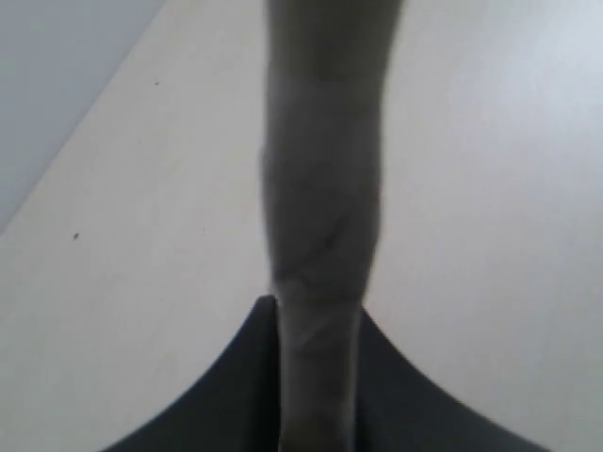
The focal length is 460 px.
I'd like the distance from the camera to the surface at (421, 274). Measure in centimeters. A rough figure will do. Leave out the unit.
18
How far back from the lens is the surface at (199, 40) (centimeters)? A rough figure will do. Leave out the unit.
33
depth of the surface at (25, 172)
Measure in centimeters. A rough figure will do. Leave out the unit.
29
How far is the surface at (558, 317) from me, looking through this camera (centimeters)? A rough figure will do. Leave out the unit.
15
